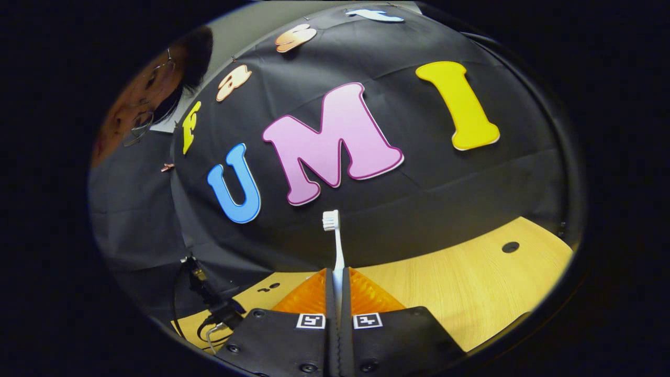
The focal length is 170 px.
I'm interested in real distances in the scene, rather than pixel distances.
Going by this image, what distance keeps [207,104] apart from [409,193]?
40.69 inches

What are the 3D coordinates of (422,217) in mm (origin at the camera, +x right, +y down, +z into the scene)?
(231, 72, 395)

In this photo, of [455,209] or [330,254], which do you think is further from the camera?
[330,254]

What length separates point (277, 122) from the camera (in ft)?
1.529

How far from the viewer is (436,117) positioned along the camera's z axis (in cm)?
31.9

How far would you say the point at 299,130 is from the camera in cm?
44.7

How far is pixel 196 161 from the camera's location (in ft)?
2.128

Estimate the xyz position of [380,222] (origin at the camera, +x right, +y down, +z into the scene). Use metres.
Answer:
(0.126, 0.091, 0.439)

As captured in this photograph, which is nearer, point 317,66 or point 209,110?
point 317,66

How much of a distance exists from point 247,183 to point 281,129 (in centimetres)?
24.9

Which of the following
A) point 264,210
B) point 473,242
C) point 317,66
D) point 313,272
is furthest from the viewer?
point 313,272

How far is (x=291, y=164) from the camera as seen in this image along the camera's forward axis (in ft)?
1.559

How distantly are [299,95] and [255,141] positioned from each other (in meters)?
0.229

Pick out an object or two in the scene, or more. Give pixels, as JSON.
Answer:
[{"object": "wooden desktop", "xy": [471, 283]}]

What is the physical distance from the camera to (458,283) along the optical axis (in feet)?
0.761

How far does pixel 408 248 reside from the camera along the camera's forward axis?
438 millimetres

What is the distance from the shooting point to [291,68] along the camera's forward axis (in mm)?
420

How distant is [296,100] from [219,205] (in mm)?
608
